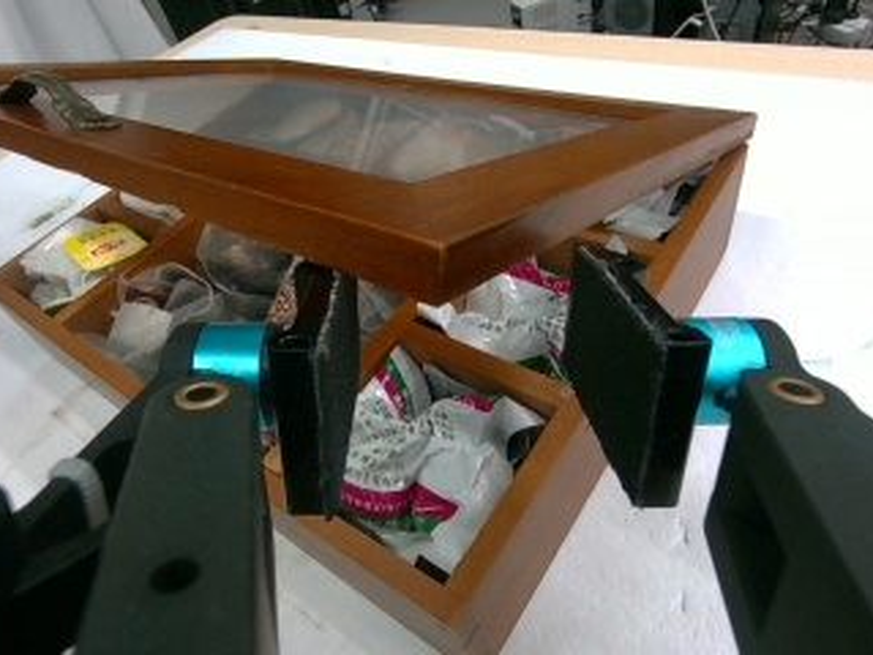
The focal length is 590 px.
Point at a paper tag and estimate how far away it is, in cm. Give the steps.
Pixel: (105, 244)
Edges: (72, 256), (136, 235)
Apparent size = √((136 − 72)² + (256 − 235)²) = 67 px
Real size ≈ 2.8 cm
Distance from the camera = focal length × real size ÷ apparent size = 590 × 2.8 ÷ 67 = 24.7 cm
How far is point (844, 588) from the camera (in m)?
0.050
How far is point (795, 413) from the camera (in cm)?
6.7
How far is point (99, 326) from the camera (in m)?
0.237
